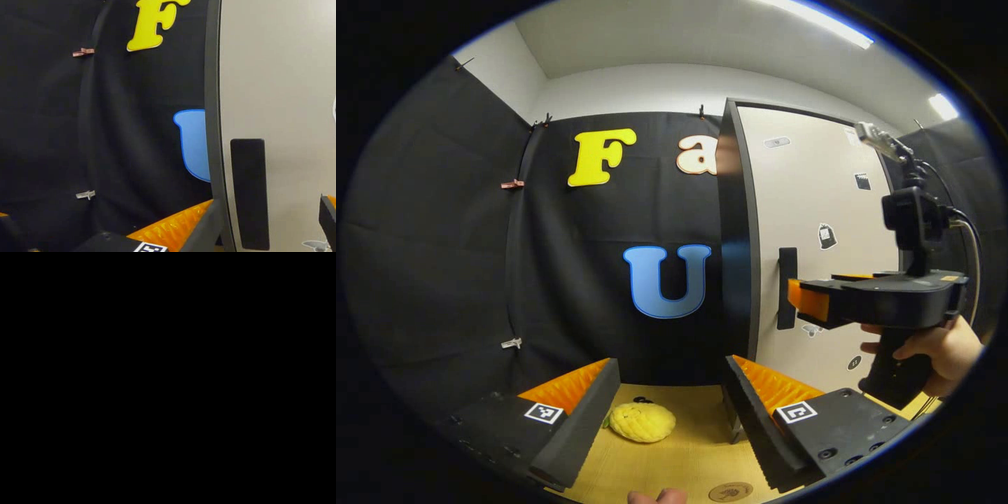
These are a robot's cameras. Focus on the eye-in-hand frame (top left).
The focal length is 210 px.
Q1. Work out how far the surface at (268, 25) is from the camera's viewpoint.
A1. 0.187 meters

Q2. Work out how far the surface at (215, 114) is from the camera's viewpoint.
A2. 0.225 meters

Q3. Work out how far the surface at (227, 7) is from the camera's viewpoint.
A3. 0.217 meters

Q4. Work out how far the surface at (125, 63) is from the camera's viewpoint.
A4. 0.800 meters

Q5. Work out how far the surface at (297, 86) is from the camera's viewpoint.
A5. 0.173 meters

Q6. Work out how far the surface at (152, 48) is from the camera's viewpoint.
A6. 0.748 meters

